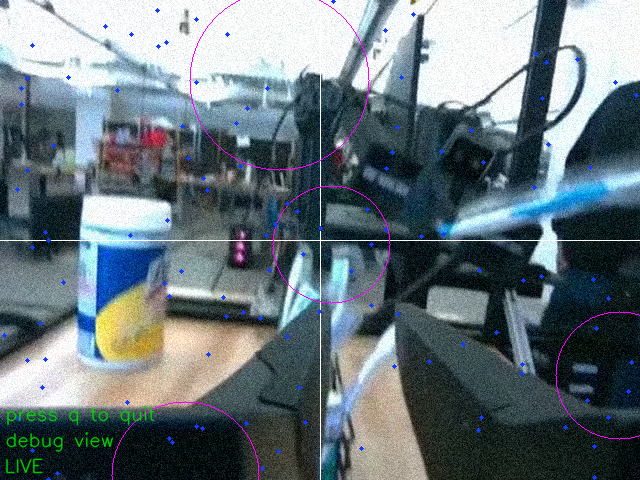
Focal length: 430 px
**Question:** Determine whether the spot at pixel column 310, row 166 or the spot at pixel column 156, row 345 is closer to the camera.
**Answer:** the spot at pixel column 156, row 345

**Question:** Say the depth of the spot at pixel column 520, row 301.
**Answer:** ~825 mm

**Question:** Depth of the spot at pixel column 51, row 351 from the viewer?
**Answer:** ~613 mm

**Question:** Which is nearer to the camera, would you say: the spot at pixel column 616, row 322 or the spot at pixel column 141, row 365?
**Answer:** the spot at pixel column 141, row 365

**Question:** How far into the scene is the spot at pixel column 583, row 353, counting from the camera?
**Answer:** ~889 mm

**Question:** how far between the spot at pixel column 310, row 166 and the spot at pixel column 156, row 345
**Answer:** ~361 mm

